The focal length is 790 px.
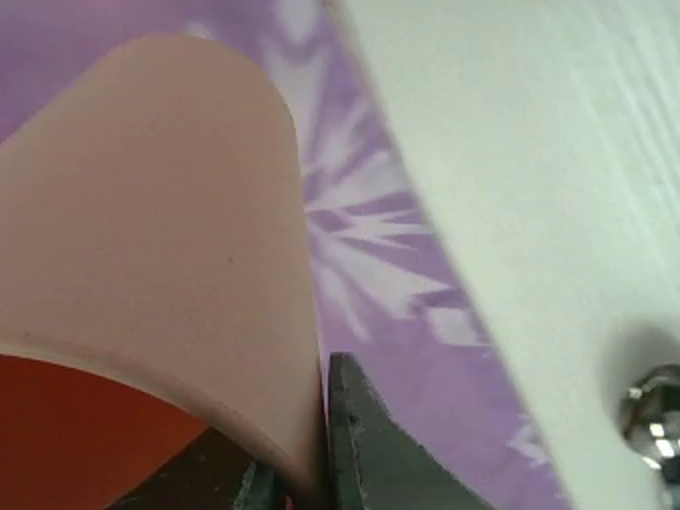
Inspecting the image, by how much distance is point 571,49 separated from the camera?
0.30 meters

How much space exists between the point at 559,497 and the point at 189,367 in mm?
308

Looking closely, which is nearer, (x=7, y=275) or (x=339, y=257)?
(x=7, y=275)

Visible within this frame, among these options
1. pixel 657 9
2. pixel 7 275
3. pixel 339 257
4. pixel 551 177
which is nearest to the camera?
pixel 7 275

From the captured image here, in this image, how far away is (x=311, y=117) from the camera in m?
0.32

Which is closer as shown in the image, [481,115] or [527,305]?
[481,115]

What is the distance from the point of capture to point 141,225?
114 mm

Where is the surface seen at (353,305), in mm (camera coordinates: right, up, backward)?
(6, -22, -339)

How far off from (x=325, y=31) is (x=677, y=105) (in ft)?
0.45

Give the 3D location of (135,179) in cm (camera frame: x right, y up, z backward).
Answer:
(-3.3, 1.2, -12.7)

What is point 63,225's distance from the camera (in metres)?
0.11

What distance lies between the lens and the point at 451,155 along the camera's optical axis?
314mm

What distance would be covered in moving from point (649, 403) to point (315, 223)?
15.6 centimetres

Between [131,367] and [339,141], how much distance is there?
0.24 meters

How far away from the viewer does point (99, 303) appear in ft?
0.31

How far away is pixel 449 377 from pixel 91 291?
0.872ft

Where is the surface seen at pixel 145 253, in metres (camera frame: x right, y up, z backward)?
(-0.027, 0.000, -0.108)

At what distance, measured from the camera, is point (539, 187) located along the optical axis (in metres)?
0.31

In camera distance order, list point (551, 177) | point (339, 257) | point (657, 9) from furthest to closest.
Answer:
point (339, 257), point (551, 177), point (657, 9)

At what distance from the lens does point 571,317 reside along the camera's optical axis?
0.33m

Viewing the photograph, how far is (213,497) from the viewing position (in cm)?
8.1

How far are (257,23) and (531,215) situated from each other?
13.3 cm

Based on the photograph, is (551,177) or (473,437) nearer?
(551,177)
